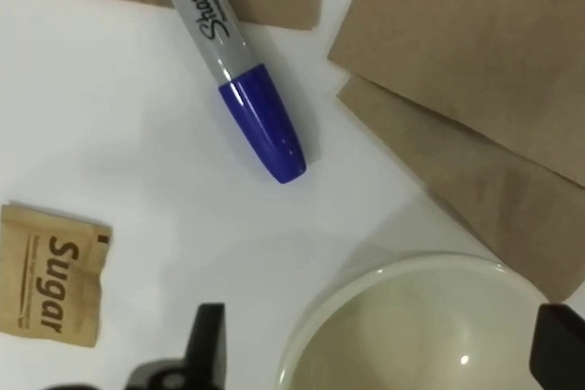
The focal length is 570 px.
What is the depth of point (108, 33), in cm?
24.2
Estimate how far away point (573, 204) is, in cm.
29.5
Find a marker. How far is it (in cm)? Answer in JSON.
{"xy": [246, 88], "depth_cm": 24.0}
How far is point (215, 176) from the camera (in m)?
0.266
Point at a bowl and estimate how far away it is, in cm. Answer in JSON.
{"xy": [406, 377], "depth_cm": 30.5}
